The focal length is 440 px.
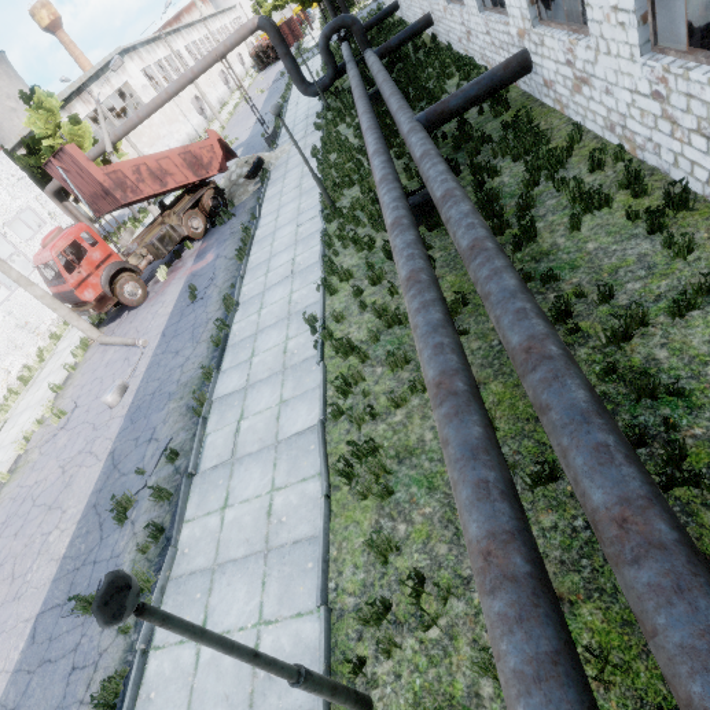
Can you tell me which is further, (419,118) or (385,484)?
(419,118)

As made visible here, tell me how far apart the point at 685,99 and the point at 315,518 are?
306 inches

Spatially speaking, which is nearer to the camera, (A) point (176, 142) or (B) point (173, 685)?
(B) point (173, 685)

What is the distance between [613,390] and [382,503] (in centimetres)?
321

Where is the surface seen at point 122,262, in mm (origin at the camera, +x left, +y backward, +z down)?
(9397, -17202, -3703)

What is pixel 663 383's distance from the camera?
5081mm

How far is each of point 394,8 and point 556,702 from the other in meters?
37.6

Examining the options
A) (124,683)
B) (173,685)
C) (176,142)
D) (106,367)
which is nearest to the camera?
(173,685)

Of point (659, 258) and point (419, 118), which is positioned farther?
point (419, 118)

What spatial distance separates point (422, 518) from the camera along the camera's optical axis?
5587 mm

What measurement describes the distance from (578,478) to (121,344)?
51.2ft

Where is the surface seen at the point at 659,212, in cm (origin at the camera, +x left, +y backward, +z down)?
(-456, -704, -214)

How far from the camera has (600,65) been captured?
27.0 feet

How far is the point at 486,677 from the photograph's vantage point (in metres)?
4.18

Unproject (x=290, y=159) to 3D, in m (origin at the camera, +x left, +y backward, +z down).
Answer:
(3.20, -21.47, -9.46)

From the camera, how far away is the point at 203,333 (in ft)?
42.2

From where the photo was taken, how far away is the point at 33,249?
77.2 feet

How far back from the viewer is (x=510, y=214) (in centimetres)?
916

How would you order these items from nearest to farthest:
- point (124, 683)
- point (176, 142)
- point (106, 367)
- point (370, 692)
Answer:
1. point (370, 692)
2. point (124, 683)
3. point (106, 367)
4. point (176, 142)

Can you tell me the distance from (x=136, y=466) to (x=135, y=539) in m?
2.12

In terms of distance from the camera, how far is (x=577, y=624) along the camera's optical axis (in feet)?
13.7

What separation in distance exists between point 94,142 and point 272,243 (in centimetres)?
2512

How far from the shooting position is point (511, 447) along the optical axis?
18.7ft
